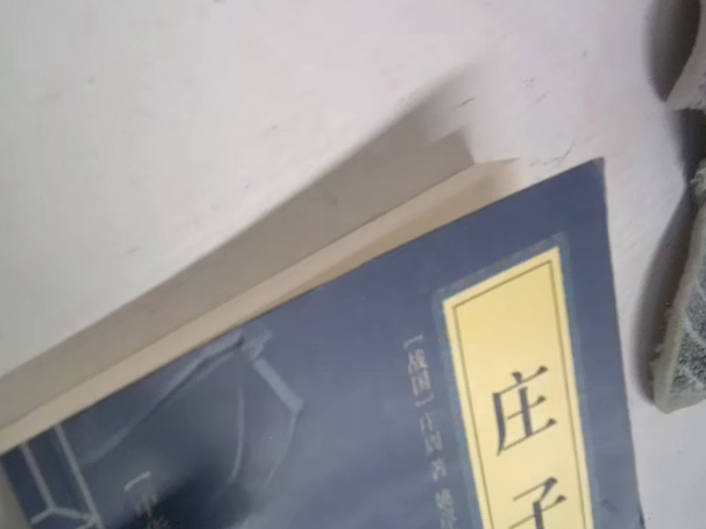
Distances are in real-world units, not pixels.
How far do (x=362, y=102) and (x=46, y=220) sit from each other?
0.072m

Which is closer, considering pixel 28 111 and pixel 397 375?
pixel 28 111

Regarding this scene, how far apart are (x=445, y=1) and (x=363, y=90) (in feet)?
0.105

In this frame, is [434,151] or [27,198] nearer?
[27,198]

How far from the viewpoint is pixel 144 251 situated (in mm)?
100

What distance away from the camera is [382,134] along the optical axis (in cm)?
13.8

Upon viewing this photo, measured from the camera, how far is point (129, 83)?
95mm

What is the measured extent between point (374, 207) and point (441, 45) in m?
0.039

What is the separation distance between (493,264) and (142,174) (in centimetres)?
7.2

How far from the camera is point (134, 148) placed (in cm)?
9.7

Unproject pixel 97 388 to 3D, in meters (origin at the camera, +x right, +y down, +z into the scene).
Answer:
(-0.044, 0.020, 0.094)

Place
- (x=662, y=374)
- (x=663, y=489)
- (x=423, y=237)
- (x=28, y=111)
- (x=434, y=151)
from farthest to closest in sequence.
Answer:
(x=663, y=489), (x=662, y=374), (x=434, y=151), (x=423, y=237), (x=28, y=111)

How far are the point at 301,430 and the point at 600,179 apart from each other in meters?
0.079

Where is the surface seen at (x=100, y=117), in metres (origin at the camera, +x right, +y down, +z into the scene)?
(-0.042, -0.023, 0.092)

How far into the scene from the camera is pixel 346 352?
0.380 ft

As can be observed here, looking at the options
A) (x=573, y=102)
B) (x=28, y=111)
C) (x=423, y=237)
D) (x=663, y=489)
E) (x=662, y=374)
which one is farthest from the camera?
(x=663, y=489)

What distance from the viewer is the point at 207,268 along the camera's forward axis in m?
0.110

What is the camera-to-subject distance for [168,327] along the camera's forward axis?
0.106 m

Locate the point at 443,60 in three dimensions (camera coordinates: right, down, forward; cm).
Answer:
(1.9, -4.4, 14.9)

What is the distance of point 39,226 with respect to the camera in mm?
87

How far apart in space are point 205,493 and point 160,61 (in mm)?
73

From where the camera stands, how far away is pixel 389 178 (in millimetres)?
142

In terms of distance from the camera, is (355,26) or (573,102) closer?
(355,26)
